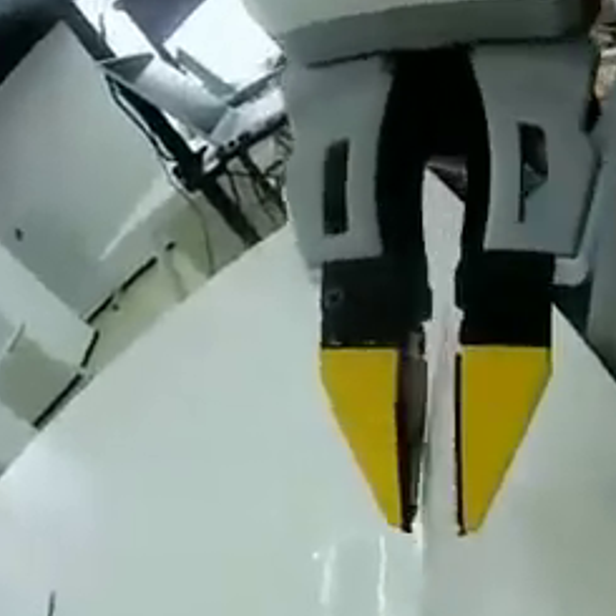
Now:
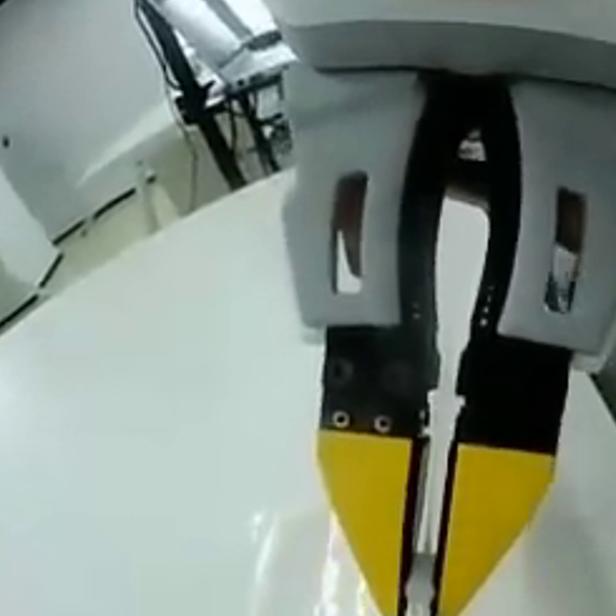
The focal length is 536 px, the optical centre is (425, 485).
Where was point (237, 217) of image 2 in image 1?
[259, 271]
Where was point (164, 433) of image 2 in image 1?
[218, 491]
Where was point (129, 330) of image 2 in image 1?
[171, 397]
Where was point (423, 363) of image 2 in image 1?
moved
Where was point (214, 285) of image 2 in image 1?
[245, 342]
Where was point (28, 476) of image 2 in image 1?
[95, 548]
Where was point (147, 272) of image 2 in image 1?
[179, 339]
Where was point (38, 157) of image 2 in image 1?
[56, 240]
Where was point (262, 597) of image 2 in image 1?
out of view
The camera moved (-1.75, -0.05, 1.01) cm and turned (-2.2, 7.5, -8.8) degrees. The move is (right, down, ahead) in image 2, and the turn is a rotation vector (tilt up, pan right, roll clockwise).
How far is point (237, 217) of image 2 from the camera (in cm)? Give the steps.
Same point in image 1: (259, 271)
Lens distortion: too large to triangulate
Estimated depth ≈ 59.0 cm
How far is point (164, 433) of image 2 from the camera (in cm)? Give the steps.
Same point in image 1: (218, 491)
Lens distortion: too large to triangulate
Estimated depth ≈ 37.9 cm
